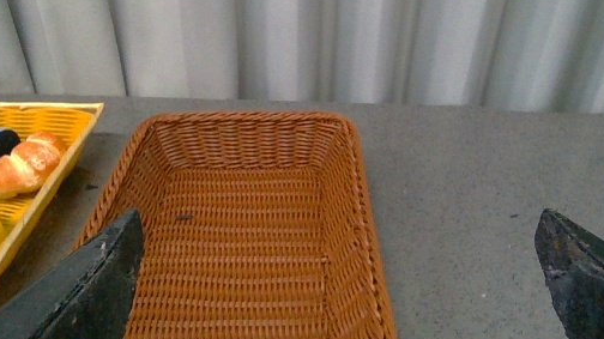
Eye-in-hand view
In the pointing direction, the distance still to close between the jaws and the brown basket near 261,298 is 0.191 metres.
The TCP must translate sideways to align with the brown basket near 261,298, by 0.033 metres left.
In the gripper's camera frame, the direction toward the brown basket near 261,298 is down.
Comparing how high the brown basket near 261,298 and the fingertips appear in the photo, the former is lower.
